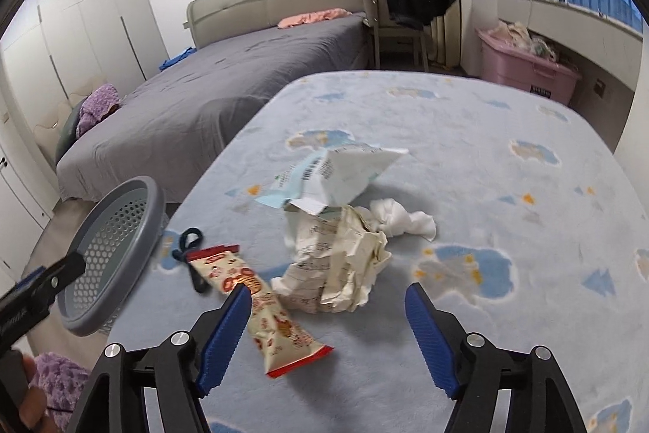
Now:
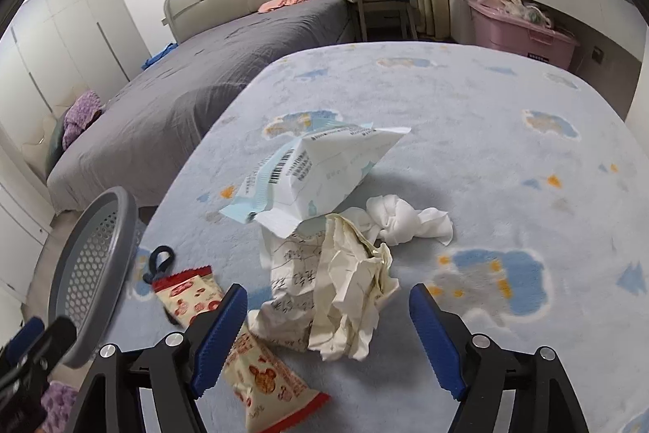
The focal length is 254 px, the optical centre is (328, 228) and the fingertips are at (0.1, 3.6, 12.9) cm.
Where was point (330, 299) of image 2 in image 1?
[340, 261]
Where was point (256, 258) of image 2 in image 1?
[278, 241]
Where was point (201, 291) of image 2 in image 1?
[233, 261]
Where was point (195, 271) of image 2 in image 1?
[226, 248]
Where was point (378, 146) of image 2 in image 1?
[383, 162]
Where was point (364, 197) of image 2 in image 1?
[368, 200]
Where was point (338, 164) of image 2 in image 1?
[352, 172]
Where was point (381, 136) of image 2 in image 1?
[385, 154]
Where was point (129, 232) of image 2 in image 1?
[157, 217]
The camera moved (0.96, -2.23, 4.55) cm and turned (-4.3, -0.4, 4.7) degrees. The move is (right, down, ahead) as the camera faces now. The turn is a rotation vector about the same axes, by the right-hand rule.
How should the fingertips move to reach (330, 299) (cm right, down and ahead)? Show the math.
In image 1: (340, 261)
Lens distortion: small
With the camera's turn undone = (340, 261) rotated by (4.3, 0.4, -4.7) degrees = (344, 241)
Parallax in y = 241 − 299 = -58 px
Pixels from centre = 241 − 228 = 13 px
Depth = (focal length × move down − pixels from centre × move ahead) ÷ parallax = (254 × (-2.23) − 13 × 4.55) ÷ (-58) = (-566.42 − 59.15) ÷ (-58) = -625.57 ÷ (-58) = 10.8 cm
Right of the camera = (x − centre x) × depth ÷ focal length = (330 − 328) × 10.8 ÷ 254 = 0.1 cm
Down from the camera = (y − centre y) × depth ÷ focal length = (299 − 228) × 10.8 ÷ 254 = 3.0 cm
From the fingertips = (right, down, depth) − fingertips = (0.1, 3.0, 10.8) − (0.1, 3.6, 12.9) = (0.0, -0.6, -2.1) cm
If I closed now, would that point be between the fingertips? maybe
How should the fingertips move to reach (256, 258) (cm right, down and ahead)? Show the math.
In image 1: (278, 241)
Lens distortion: small
With the camera's turn undone = (278, 241) rotated by (4.3, 0.4, -4.7) degrees = (280, 226)
Parallax in y = 226 − 258 = -32 px
Pixels from centre = 226 − 228 = -2 px
Depth = (focal length × move down − pixels from centre × move ahead) ÷ parallax = (254 × (-2.23) − (-2) × 4.55) ÷ (-32) = (-566.42 − (-9.1)) ÷ (-32) = -557.32 ÷ (-32) = 17.4 cm
Right of the camera ≈ -5.1 cm
Down from the camera ≈ 2.1 cm
From the fingertips = (right, down, depth) − fingertips = (-5.1, 2.1, 17.4) − (0.1, 3.6, 12.9) = (-5.2, -1.5, 4.5) cm
If I closed now, would that point be between the fingertips? no
